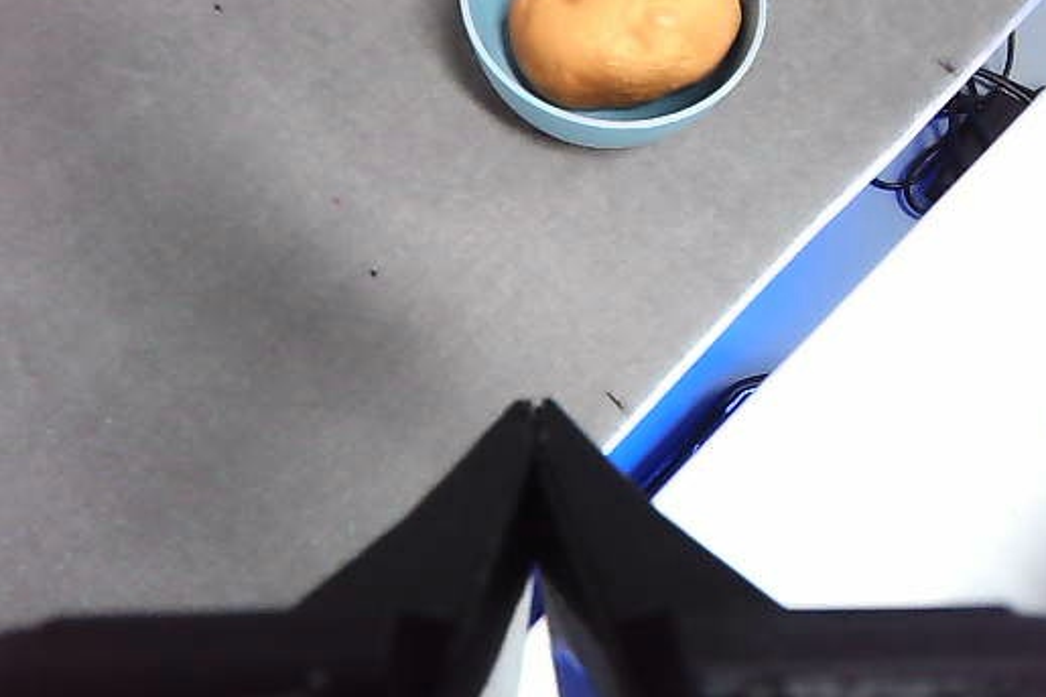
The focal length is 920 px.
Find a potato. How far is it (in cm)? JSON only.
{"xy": [624, 25], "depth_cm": 35.1}
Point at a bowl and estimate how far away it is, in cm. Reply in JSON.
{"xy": [496, 61], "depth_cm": 38.3}
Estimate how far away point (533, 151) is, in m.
0.393
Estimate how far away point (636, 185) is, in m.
0.390
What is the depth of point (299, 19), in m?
0.412
